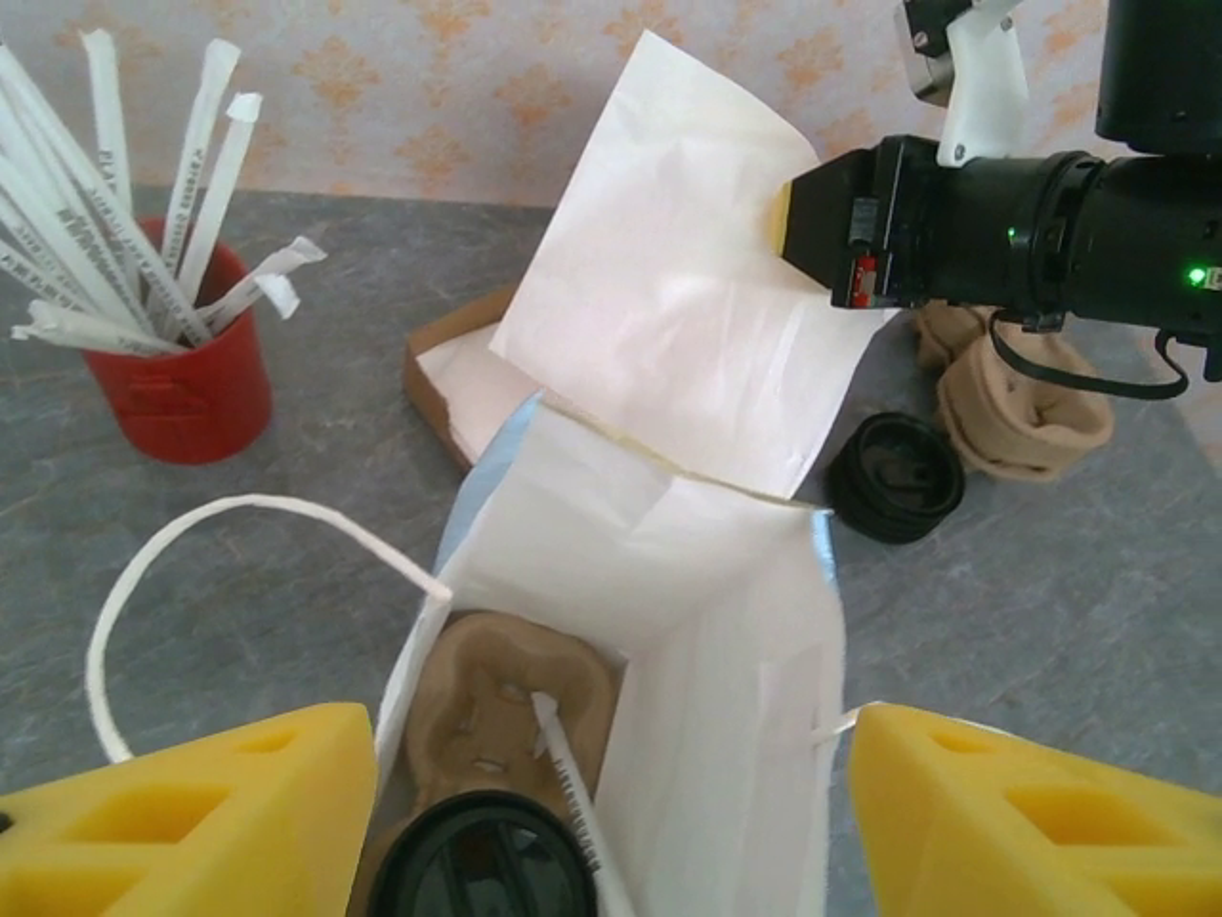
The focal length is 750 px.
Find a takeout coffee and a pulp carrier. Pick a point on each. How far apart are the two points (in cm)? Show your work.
Takeout coffee: pixel (478, 866), depth ~ 28.4 cm
Pulp carrier: pixel (501, 696), depth ~ 44.8 cm
Difference in the image plane ~ 1.9 cm
Depth difference = 44.8 - 28.4 = 16.4 cm
Straight-line distance = sqrt(difference in the image plane**2 + depth difference**2) = sqrt(1.9**2 + 16.4**2) = 16.5 cm
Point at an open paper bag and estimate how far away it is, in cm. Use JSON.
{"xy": [707, 574], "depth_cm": 30.5}
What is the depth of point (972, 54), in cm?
28.4
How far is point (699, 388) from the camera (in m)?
0.409
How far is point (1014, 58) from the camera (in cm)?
29.2
